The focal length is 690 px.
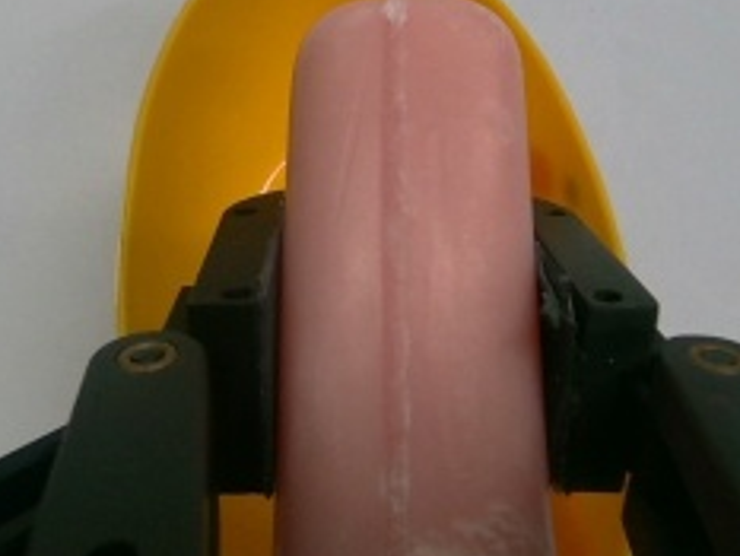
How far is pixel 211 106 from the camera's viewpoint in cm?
11.5

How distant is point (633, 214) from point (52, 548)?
0.479 feet

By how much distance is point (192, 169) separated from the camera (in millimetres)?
113

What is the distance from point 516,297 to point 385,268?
17 mm

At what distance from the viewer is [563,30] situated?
0.177m

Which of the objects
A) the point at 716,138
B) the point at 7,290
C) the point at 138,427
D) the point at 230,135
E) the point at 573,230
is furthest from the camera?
the point at 716,138

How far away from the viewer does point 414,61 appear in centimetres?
9.0

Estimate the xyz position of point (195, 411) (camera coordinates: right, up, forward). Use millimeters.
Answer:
(-17, -13, 68)

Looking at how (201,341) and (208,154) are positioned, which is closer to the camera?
(201,341)

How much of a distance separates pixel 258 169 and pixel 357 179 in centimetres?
4.6

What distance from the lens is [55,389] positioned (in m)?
0.143

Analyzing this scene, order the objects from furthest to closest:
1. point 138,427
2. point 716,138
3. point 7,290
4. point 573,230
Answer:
point 716,138
point 7,290
point 573,230
point 138,427

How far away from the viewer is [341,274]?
8.5 centimetres

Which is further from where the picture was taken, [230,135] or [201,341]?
[230,135]

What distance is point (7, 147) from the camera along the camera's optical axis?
0.156 m

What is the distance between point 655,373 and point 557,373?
11 mm

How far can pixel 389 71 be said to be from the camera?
9.0cm

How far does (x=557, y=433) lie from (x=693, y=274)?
0.094 meters

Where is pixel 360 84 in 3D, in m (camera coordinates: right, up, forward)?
(-0.001, 0.025, 0.090)

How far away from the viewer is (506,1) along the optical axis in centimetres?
17.8

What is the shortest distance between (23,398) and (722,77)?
0.183 metres

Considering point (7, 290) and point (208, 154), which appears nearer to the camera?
point (208, 154)

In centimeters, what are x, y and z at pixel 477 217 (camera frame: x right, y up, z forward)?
(1.3, 0.8, 8.6)
